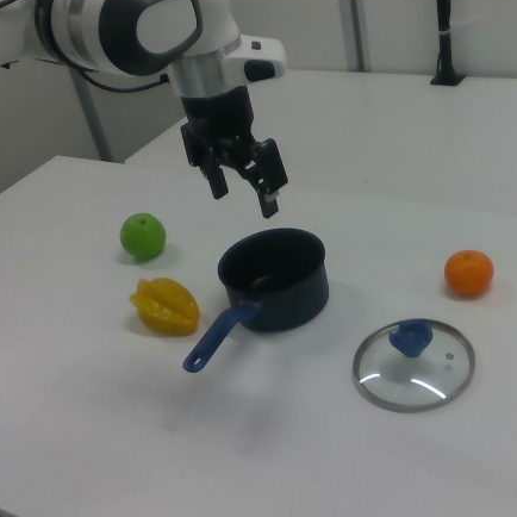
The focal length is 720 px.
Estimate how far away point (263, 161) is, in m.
0.815
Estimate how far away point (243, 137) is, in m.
0.826
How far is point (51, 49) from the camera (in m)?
0.713
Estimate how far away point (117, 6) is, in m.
0.649
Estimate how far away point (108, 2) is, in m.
0.648
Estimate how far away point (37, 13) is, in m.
0.699
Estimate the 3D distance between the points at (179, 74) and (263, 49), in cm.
9.5
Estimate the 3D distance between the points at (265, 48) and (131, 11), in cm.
17.3
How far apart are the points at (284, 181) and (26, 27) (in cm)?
31.1
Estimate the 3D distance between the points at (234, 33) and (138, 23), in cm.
13.6
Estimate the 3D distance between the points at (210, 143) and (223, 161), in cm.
2.6
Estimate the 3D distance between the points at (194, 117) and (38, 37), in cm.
17.7
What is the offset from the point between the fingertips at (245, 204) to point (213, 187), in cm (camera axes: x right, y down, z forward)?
-4.2, -2.2, 0.9
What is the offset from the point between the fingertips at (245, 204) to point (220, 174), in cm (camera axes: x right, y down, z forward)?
-3.4, -3.9, 1.2
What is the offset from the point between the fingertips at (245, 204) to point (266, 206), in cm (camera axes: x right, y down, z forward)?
3.0, 0.4, -4.3
